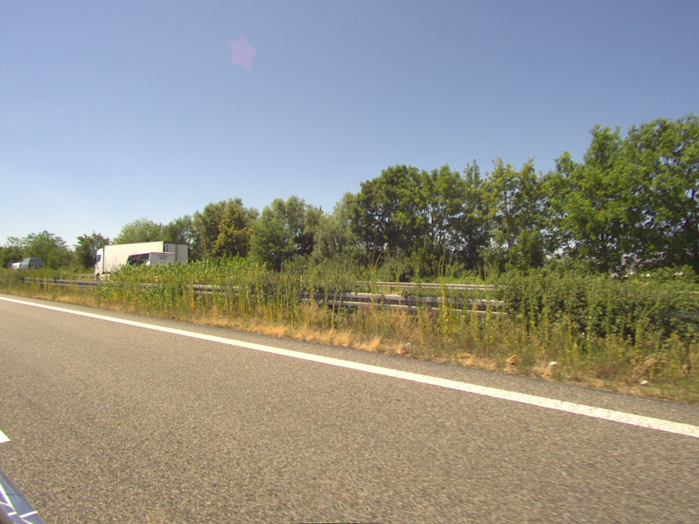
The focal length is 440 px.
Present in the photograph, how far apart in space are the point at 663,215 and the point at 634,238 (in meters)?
4.65

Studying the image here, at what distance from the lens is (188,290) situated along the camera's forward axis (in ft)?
44.8

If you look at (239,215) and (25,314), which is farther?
(239,215)

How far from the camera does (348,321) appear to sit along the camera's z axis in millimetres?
9475

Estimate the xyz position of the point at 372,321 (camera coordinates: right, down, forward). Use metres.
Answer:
(0.45, 1.12, 8.43)

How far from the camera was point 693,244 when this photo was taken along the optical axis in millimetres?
24231

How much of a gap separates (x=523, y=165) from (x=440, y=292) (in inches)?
1009

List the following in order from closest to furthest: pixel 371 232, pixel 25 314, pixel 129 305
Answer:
pixel 25 314 < pixel 129 305 < pixel 371 232

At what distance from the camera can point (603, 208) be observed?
2713 centimetres

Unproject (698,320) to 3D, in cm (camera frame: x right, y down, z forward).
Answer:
(454, 74, 580)

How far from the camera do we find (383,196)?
36.1 m

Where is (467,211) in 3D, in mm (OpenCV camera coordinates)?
(9089, -3801, 33944)

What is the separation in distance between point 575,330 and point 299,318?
18.2 feet

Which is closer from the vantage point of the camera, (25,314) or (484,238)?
(25,314)

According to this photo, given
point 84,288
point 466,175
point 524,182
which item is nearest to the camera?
point 84,288

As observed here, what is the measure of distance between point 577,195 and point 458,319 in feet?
78.4

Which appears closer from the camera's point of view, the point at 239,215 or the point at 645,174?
the point at 645,174

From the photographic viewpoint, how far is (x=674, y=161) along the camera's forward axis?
1039 inches

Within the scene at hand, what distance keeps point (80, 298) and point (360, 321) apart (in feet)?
46.0

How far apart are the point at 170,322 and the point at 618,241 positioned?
84.9ft

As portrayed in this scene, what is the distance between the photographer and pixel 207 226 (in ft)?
173

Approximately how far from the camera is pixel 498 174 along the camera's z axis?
30547mm

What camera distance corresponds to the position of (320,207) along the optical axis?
4821cm
